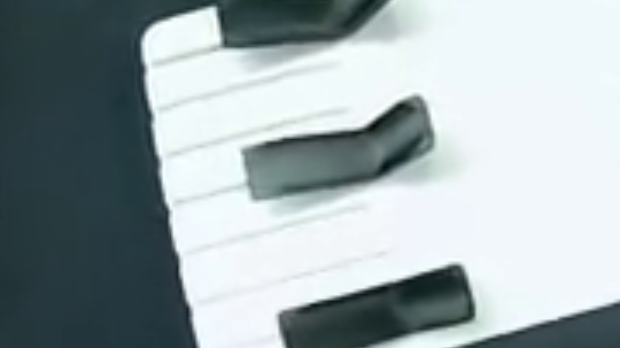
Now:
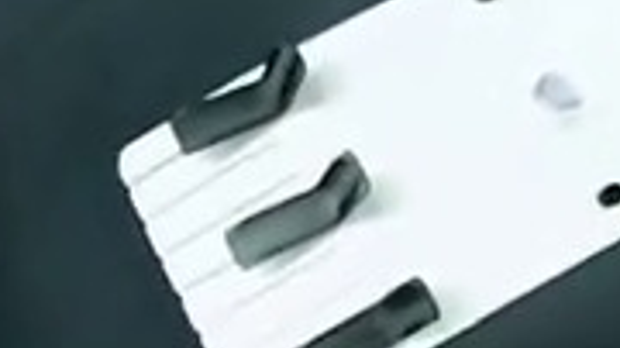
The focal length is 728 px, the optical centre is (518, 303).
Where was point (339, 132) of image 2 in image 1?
[410, 74]
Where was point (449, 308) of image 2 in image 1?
[485, 310]
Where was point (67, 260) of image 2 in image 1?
[52, 132]
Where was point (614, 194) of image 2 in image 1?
out of view
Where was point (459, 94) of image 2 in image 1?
[552, 74]
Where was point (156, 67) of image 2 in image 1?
out of view
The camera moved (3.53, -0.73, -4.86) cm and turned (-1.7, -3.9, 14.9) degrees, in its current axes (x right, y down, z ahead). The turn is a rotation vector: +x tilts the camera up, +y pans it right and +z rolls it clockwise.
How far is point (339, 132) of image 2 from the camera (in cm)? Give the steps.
Match in image 1: (410, 74)
Lens distortion: too large to triangulate
Depth ≈ 32.9 cm
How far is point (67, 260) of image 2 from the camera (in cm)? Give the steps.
Match in image 1: (52, 132)
Lens distortion: too large to triangulate
Depth ≈ 31.5 cm
